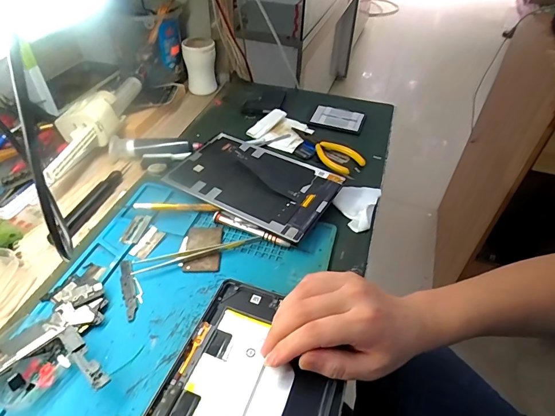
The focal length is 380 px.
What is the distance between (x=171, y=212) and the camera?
1.414 ft

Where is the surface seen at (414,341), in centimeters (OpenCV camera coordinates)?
(11.4, 11.1, 31.2)

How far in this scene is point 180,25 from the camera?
632 millimetres

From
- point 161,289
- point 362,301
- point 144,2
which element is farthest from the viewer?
point 144,2

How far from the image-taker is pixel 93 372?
284 mm

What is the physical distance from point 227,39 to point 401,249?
1.43m

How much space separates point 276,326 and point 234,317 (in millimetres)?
53

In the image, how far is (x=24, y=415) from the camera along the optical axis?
11.01 inches

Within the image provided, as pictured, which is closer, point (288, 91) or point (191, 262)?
point (191, 262)

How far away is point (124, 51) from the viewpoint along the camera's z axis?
600 millimetres

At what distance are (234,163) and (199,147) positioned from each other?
0.08m

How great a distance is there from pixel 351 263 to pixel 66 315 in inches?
10.74

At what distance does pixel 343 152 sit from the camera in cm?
53.0

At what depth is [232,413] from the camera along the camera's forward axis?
11.03 inches

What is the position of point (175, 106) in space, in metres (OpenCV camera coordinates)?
(-0.161, -0.159, 0.592)

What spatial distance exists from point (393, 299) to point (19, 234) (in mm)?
399

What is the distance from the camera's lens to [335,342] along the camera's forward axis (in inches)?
11.15

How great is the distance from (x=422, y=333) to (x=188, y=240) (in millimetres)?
249

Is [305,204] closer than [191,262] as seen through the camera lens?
No

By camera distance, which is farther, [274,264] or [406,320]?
[274,264]

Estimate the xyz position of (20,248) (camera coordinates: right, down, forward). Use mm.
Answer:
(-274, 44, 401)

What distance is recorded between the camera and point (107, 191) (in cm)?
45.9

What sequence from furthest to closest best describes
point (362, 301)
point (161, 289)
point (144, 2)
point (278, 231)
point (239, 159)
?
point (144, 2)
point (239, 159)
point (278, 231)
point (161, 289)
point (362, 301)
